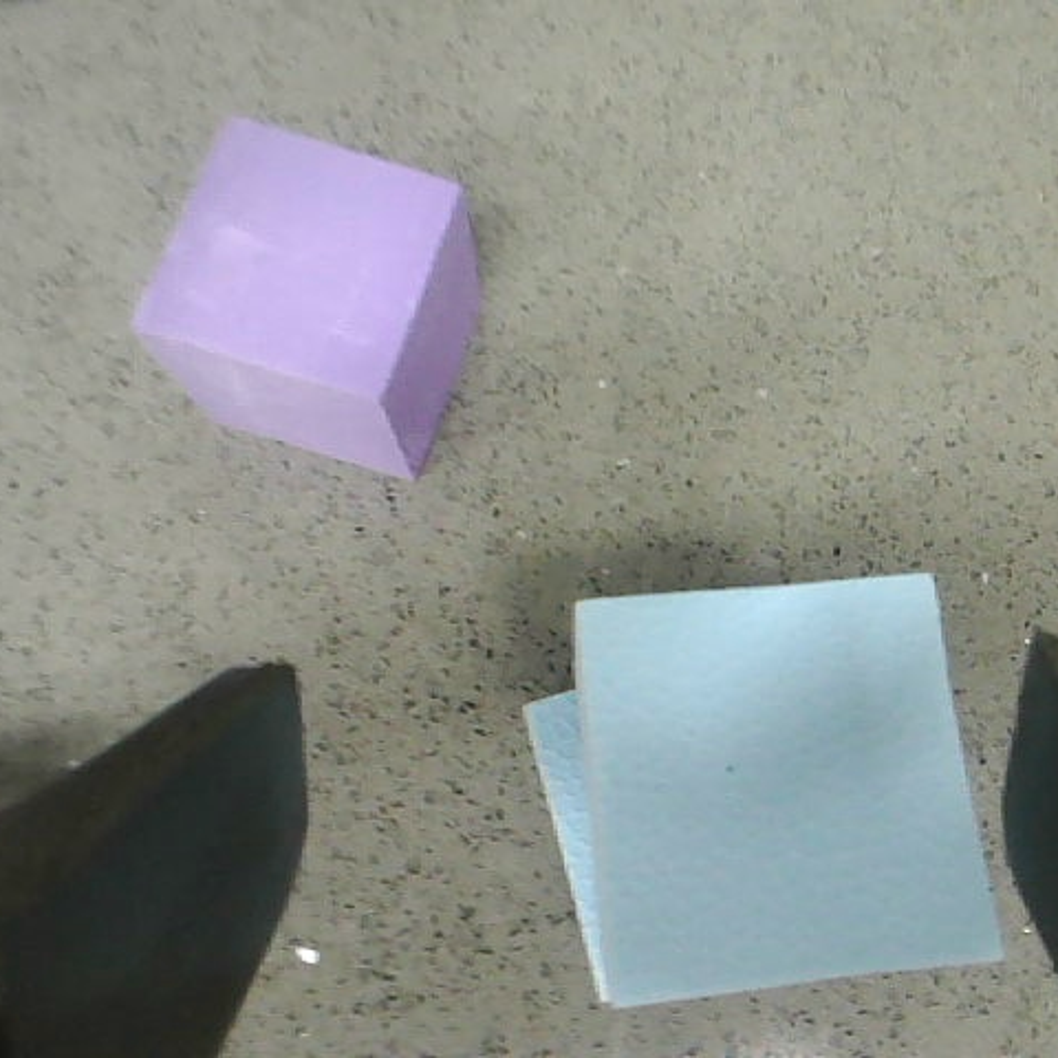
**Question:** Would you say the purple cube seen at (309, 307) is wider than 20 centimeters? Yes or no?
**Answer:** No

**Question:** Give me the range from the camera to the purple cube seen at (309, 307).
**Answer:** About 25.1 centimeters

